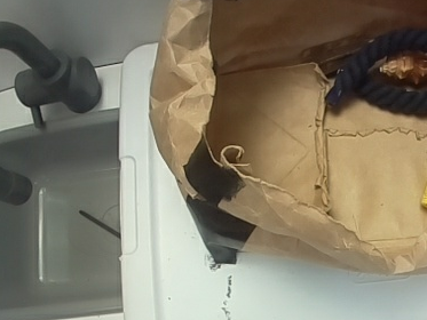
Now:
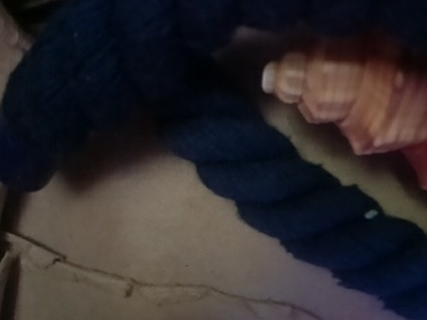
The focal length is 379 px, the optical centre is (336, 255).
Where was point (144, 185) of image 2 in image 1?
[354, 108]
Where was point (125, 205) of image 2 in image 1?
[350, 113]
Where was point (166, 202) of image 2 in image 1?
[360, 110]
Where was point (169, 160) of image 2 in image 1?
[358, 101]
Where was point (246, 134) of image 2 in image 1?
[379, 83]
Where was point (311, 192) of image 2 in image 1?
[395, 90]
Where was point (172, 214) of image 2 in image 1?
[362, 112]
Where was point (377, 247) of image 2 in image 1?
[412, 95]
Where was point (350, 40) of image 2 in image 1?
[395, 56]
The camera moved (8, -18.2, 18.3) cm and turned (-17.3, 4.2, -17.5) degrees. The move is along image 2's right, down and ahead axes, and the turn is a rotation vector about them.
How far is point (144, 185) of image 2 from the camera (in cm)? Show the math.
Same point in image 1: (354, 108)
Lens distortion: small
With the camera's turn undone = (354, 108) rotated by (17.3, -4.2, 17.5) degrees = (398, -32)
Disparity in x = 398 − 144 = 254 px
Pixels from centre = 398 − 336 = 62 px
Depth = (focal length × move right − pixels from centre × move ahead) ÷ disparity = (379 × 8 − 62 × 18.3) ÷ 254 = (3032 − 1134.6) ÷ 254 = 1897.4 ÷ 254 = 7.5 cm
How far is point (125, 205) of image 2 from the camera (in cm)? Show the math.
Same point in image 1: (350, 113)
Lens distortion: too large to triangulate
Depth by eye ≈ 7.3 cm
